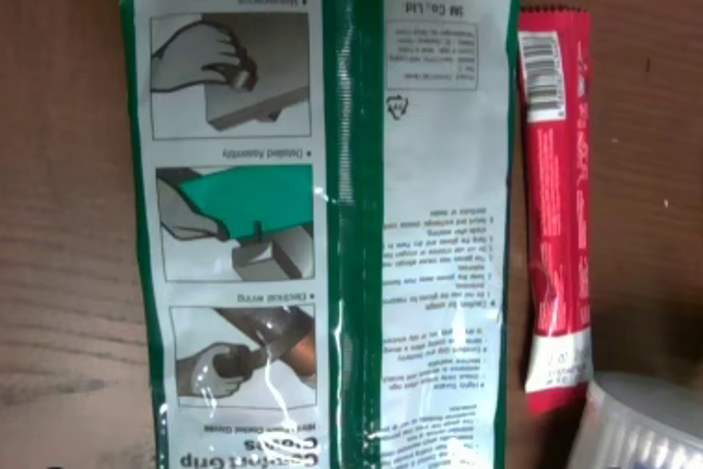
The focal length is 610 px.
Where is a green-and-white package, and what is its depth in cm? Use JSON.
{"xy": [323, 62], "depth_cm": 19.4}
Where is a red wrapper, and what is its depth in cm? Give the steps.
Location: (555, 30)
Edges: (553, 11), (562, 404)
Span in the image = sqrt((562 - 553)^2 + (404 - 11)^2) = 393 px
Actual span: about 15.3 cm
Depth = focal length * actual span / span in the image = 610 * 15.3 / 393 = 23.7 cm
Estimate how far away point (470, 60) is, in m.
0.208
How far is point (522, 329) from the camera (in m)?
0.244
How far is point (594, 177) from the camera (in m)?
0.242
